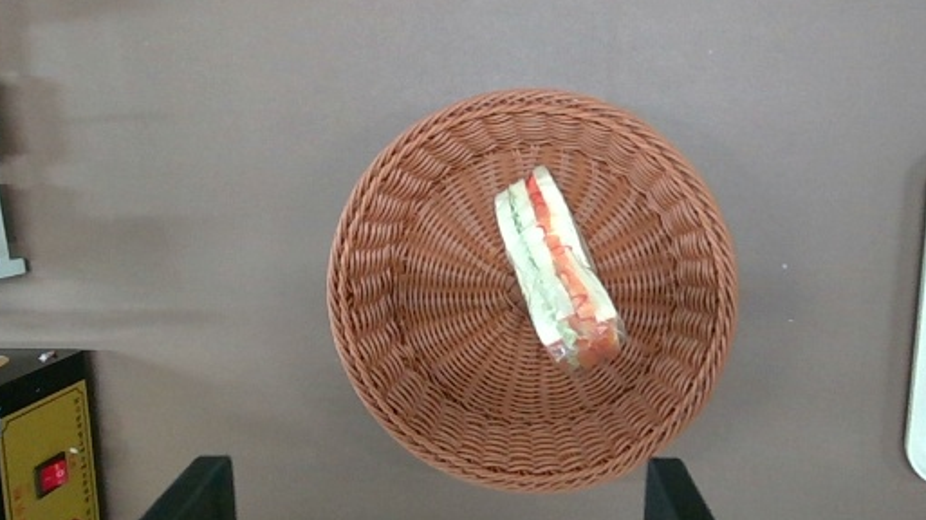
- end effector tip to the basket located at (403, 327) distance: 40 cm
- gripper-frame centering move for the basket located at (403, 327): left: 6 cm, then down: 8 cm
